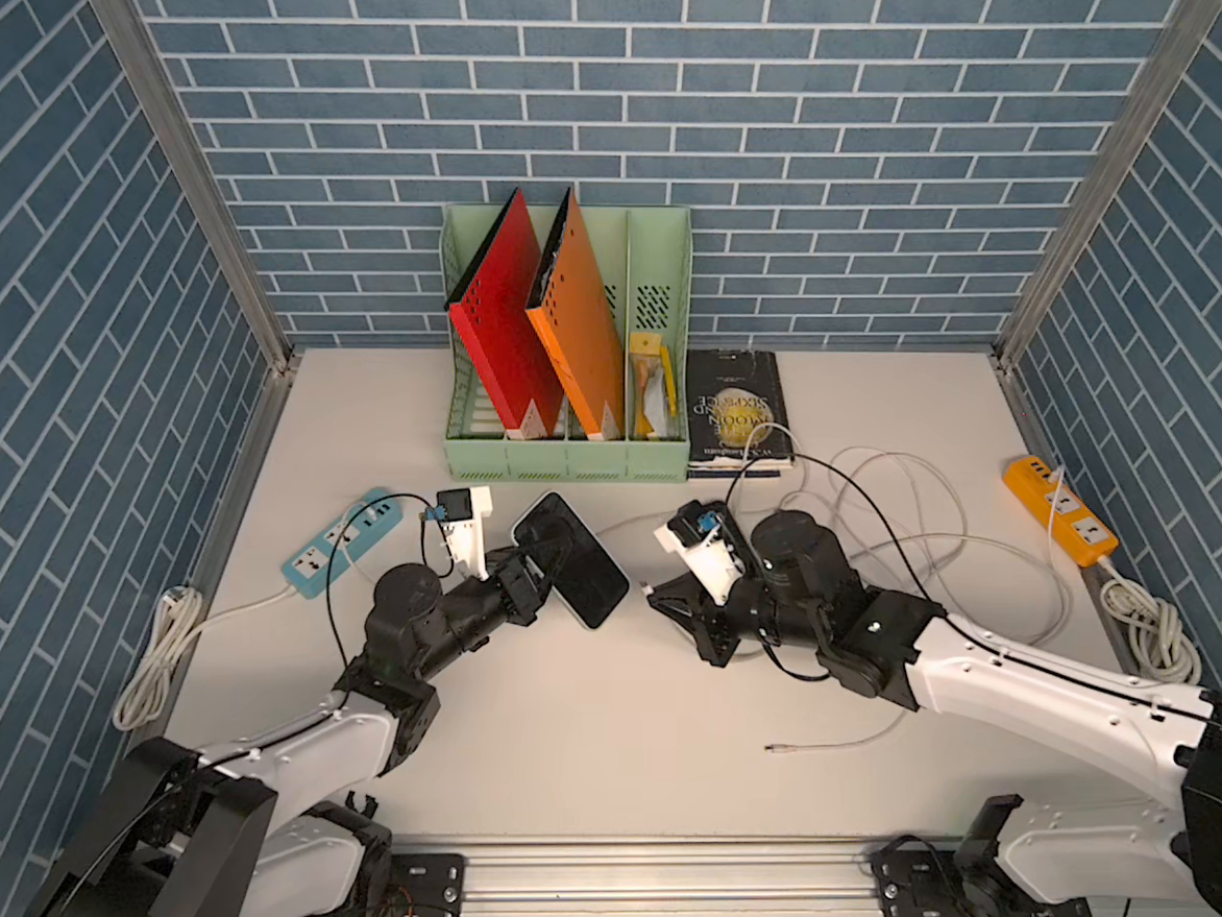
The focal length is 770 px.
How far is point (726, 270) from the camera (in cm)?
114.1
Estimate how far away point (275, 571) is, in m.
0.974
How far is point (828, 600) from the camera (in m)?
0.622
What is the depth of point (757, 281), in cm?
115.4
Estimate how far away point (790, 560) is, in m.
0.622
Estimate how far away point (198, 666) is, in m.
0.908
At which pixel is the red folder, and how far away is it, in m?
(488, 305), 0.885 m
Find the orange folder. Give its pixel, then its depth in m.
(567, 308), 0.892 m
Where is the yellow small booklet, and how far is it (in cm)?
(655, 377), 114.8 cm
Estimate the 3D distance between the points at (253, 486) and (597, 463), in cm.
48.5
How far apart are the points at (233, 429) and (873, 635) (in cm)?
95.0
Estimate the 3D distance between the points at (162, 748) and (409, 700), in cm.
22.6
